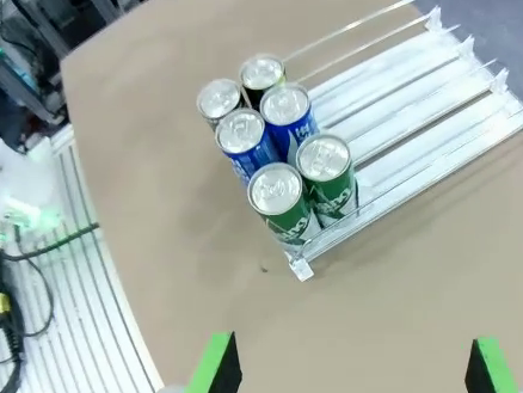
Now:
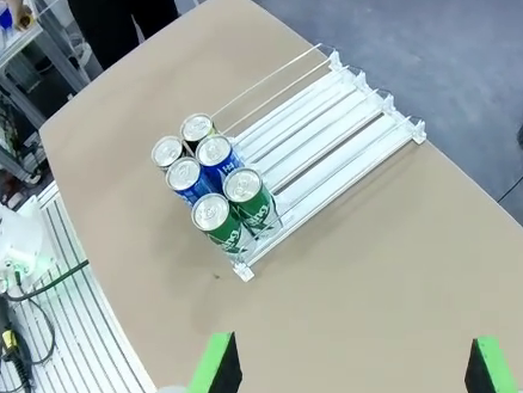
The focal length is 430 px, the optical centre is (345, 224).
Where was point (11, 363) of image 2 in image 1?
[1, 331]
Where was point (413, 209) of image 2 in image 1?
[522, 216]
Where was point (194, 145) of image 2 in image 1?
[256, 95]
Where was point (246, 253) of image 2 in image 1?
[308, 246]
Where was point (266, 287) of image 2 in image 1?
[329, 292]
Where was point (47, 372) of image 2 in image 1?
[41, 346]
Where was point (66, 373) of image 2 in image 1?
[62, 350]
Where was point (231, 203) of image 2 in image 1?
[304, 181]
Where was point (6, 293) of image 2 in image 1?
[2, 249]
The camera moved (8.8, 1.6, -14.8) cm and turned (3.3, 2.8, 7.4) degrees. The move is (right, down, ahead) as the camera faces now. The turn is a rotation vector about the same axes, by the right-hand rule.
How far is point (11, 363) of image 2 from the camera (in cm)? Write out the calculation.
Same point in image 1: (1, 331)
Lens distortion: too large to triangulate
Depth by eye ~ 75.0 cm
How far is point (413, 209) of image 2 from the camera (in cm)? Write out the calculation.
Same point in image 1: (522, 216)
Lens distortion: too large to triangulate
Depth by eye ~ 66.5 cm
